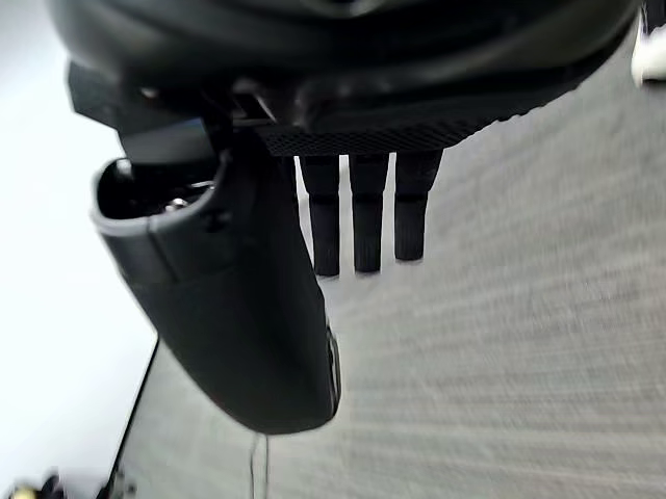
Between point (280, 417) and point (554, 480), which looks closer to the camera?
point (280, 417)

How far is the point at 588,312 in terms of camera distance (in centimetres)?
55.6

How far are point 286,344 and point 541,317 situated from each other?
0.69 metres

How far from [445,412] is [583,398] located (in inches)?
10.16

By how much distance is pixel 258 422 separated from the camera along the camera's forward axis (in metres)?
0.08

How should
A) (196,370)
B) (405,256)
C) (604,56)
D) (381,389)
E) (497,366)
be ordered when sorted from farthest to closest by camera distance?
(381,389), (497,366), (405,256), (196,370), (604,56)

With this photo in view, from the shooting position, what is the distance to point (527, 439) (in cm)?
55.0

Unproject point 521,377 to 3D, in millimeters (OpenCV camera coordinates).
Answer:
(346, 233, 594)

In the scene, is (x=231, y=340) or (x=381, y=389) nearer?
(x=231, y=340)

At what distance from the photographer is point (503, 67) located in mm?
41

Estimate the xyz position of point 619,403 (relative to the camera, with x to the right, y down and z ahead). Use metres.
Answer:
(0.431, 0.229, 0.476)

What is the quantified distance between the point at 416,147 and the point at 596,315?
66.0 centimetres

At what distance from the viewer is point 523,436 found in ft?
1.82

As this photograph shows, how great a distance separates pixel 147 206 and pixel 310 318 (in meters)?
0.04

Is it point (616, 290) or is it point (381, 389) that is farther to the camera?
point (381, 389)

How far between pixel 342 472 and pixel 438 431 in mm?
316

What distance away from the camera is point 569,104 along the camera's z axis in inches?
29.25

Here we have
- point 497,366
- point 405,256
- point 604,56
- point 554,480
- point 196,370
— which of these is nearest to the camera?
point 604,56

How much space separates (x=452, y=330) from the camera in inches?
29.18

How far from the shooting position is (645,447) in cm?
43.3

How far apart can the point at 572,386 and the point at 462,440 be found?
23.2cm

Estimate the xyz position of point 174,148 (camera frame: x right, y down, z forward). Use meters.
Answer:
(-0.026, -0.017, 0.050)

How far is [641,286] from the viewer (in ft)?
1.69
